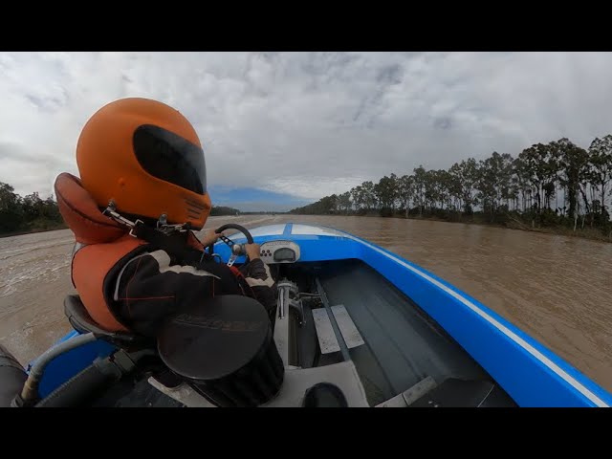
- Say the depth of the driver.
- About 71.1 centimetres
- Is the orange helmet more than 60 centimetres wide, edge to edge? (yes/no)
- No
- Say how far the dark tinted visor at (170, 158) is from the orange helmet at (144, 162).
- About 5.8 centimetres
